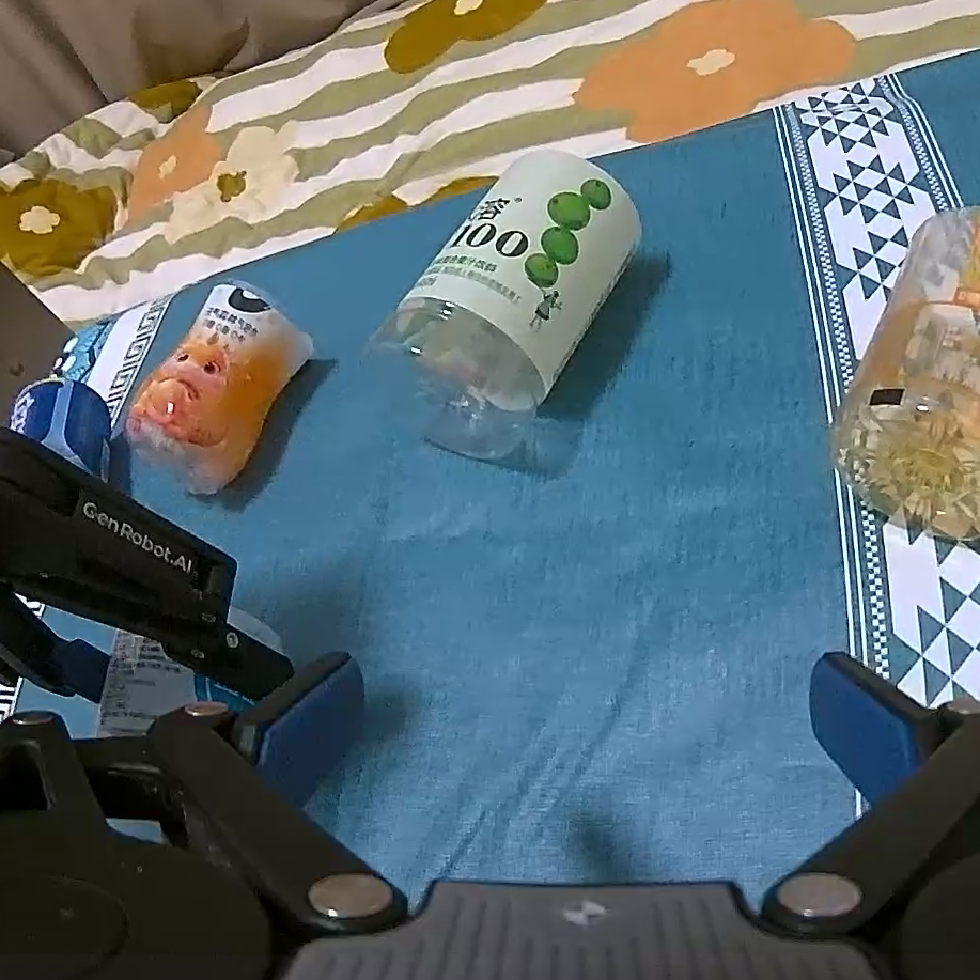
in the picture, is the blue cloth at (590, 650) down or up relative to the pale green label?
down
Is the pale green label wider than 100 millimeters across? Return a boolean.
False
